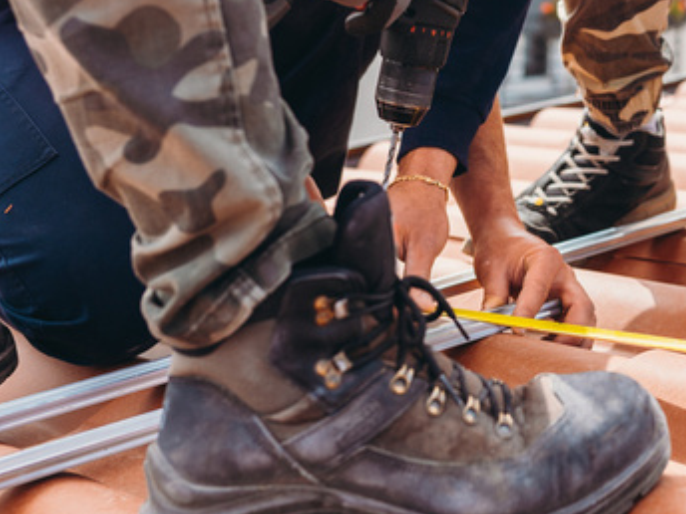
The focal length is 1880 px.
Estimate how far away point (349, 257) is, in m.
1.227
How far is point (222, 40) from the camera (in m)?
1.148
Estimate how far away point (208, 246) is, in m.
1.154
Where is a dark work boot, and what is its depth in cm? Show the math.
Position in the image: (599, 184)
Edge pixels: (521, 220), (667, 156)
Size in the image = sqrt((667 - 521)^2 + (220 - 156)^2) = 159 px
True size: about 17.3 cm
Depth = focal length * true size / size in the image = 1880 * 17.3 / 159 = 204.6 cm
